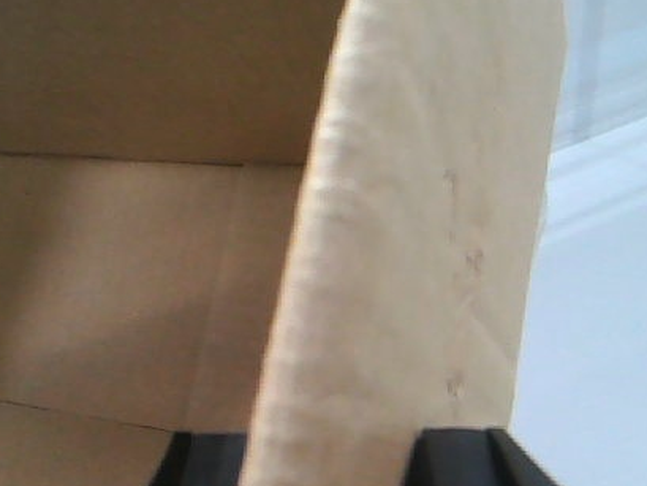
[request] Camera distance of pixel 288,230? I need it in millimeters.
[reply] about 388 mm
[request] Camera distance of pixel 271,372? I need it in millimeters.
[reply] about 84 mm
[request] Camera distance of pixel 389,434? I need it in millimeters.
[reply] about 98 mm
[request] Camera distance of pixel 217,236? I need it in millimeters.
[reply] about 379 mm
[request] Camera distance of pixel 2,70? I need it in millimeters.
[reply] about 323 mm
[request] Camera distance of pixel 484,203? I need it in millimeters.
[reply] about 154 mm
